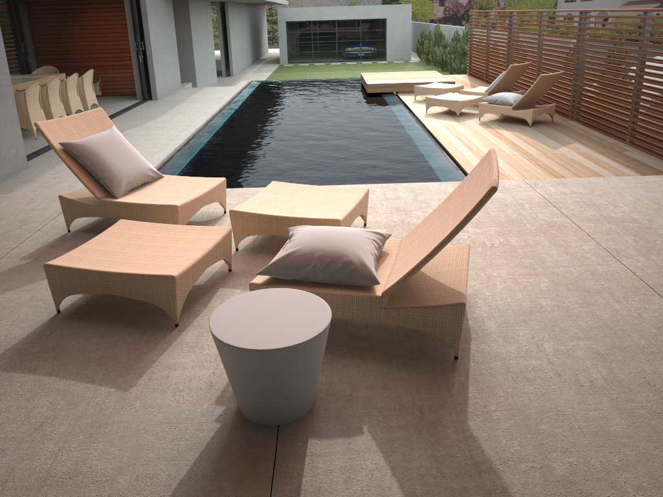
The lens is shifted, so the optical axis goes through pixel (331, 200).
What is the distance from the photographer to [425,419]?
222 centimetres

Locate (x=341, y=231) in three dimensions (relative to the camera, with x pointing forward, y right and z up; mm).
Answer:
(2901, 51, -160)

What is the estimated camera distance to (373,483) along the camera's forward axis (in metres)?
1.93

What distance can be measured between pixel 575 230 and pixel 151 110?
959 centimetres

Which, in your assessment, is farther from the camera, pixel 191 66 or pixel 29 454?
pixel 191 66

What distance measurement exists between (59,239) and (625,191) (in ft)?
14.8

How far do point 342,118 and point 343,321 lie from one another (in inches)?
300

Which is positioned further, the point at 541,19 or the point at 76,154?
the point at 541,19

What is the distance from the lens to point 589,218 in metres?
4.26

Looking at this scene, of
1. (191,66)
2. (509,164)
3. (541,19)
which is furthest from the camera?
(191,66)

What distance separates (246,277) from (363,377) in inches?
48.0

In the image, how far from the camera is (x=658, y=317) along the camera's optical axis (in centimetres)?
289

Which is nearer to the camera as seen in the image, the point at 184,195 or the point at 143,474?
the point at 143,474

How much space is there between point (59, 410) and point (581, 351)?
228 cm

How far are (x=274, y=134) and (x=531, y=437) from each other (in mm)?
7442

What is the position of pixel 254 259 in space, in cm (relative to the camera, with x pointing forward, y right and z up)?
(372, -50, -38)

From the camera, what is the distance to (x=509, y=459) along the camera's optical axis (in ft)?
6.61

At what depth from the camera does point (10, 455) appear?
6.89 feet

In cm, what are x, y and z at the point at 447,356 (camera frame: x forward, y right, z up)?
(262, 53, -71)

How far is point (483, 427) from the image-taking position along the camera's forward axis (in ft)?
7.12

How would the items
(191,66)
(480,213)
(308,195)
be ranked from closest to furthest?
1. (308,195)
2. (480,213)
3. (191,66)

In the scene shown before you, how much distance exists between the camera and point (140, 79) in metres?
13.0

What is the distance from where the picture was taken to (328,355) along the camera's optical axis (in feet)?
8.70
